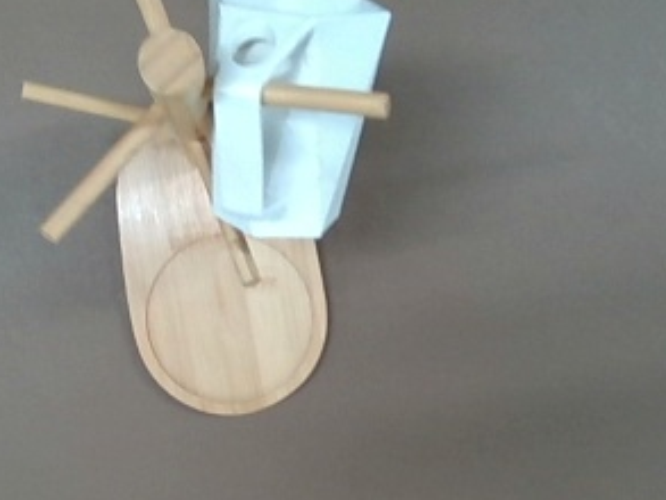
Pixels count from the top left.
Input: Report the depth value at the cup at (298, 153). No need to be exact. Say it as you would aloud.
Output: Forty centimetres
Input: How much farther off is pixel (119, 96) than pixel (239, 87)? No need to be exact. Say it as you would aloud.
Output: Twenty-six centimetres
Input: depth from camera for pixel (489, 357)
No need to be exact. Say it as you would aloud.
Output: Sixty-five centimetres
